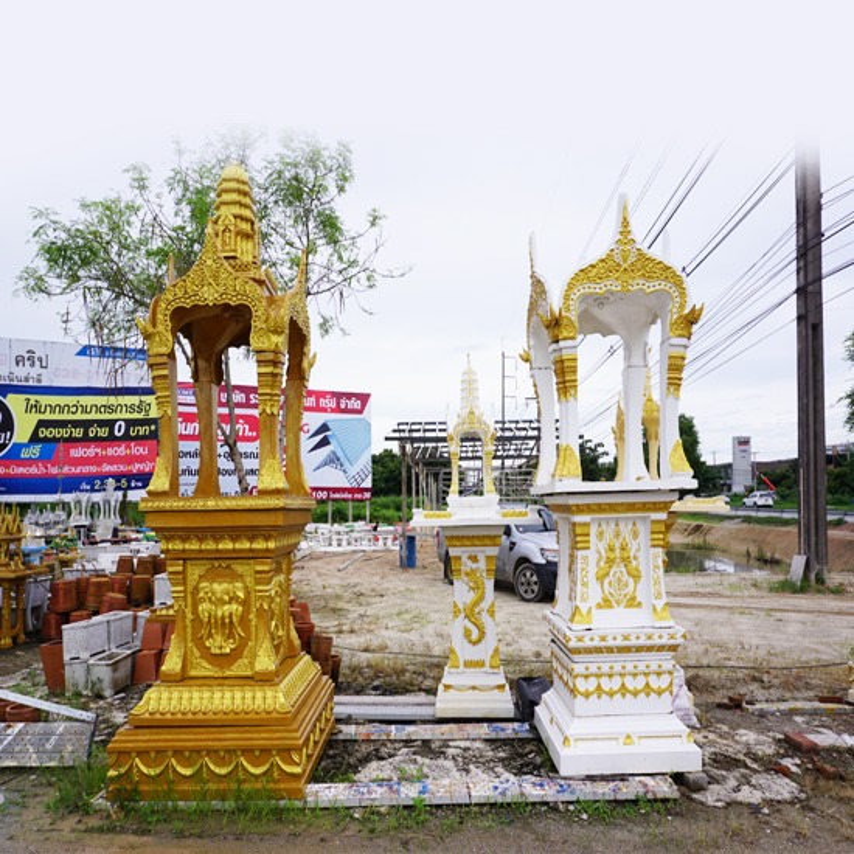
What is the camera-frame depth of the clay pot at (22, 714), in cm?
477.0
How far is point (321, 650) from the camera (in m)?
5.695
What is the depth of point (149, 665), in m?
6.035
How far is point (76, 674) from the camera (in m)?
5.699
